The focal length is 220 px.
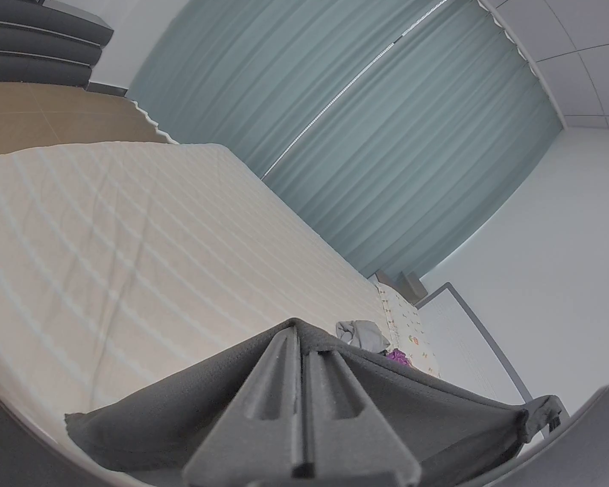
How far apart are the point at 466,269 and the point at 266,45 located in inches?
94.45

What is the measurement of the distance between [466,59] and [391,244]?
1.715 meters

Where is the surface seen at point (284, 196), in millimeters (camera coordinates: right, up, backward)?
(-165, 381, -1768)

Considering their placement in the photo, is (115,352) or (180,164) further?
(180,164)

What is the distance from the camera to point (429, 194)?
1649 millimetres

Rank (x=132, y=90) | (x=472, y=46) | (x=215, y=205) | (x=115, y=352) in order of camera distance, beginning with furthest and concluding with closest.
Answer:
(x=132, y=90), (x=472, y=46), (x=215, y=205), (x=115, y=352)

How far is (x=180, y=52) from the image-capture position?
131.8cm

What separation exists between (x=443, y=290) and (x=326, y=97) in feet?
5.822

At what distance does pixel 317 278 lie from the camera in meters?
1.058

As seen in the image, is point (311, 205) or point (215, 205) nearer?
point (215, 205)

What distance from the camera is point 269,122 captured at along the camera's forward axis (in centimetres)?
153.3

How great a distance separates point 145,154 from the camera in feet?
2.160

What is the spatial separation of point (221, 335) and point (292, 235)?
30.17 inches

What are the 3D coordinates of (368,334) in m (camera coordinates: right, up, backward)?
(0.240, -0.349, -0.801)

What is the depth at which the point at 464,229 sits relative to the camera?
1740mm

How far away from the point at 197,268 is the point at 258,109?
144.5 cm

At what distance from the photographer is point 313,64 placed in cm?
132.6

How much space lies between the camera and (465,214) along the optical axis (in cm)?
168.7

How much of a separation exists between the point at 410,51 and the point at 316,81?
78.0cm

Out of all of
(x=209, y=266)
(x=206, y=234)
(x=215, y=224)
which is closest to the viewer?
(x=209, y=266)

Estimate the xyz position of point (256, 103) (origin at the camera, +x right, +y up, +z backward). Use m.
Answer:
(-0.375, 1.069, -1.478)

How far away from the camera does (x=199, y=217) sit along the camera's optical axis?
69.3 cm

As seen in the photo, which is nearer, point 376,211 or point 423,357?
point 423,357
